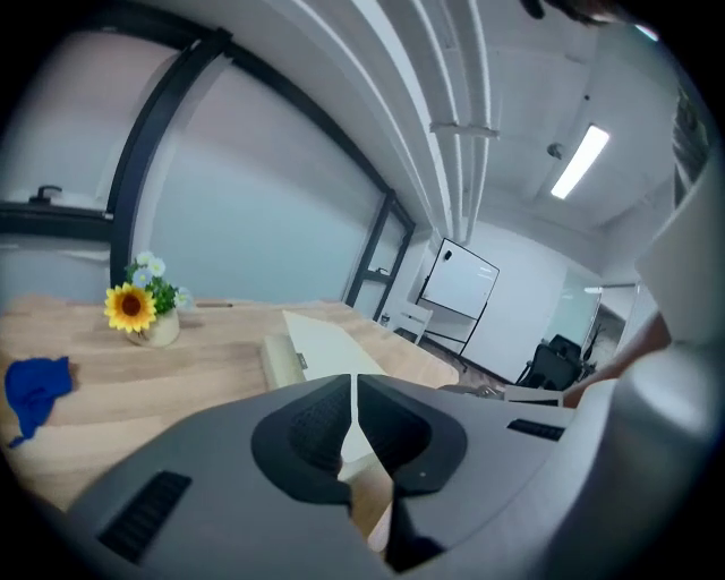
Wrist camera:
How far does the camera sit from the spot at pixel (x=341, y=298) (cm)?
174.7 centimetres
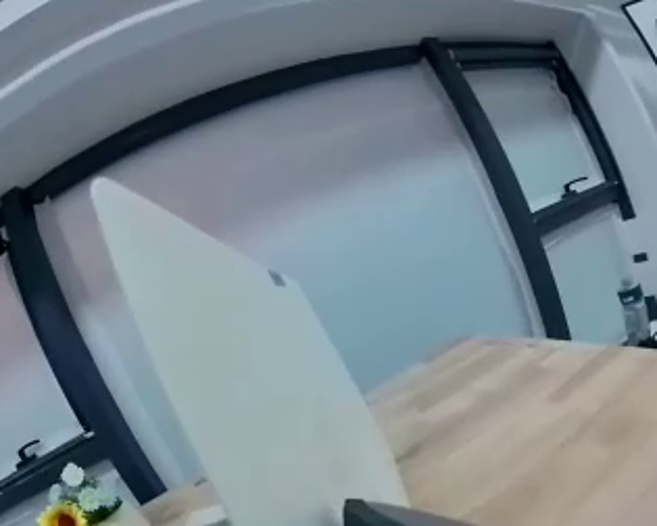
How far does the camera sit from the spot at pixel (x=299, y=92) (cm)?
116.8 centimetres
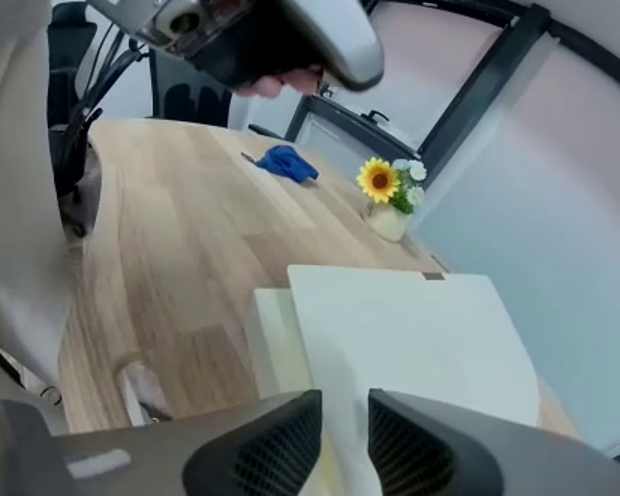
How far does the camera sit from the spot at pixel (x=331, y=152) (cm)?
124.3 centimetres
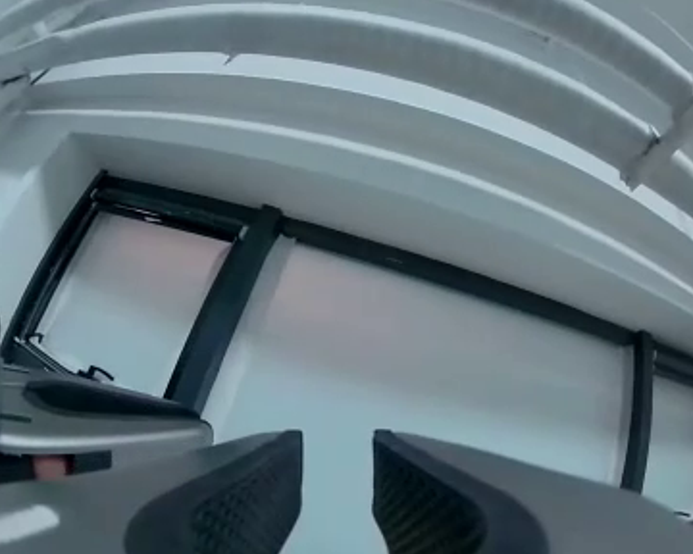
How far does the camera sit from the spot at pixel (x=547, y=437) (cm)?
85.2 centimetres
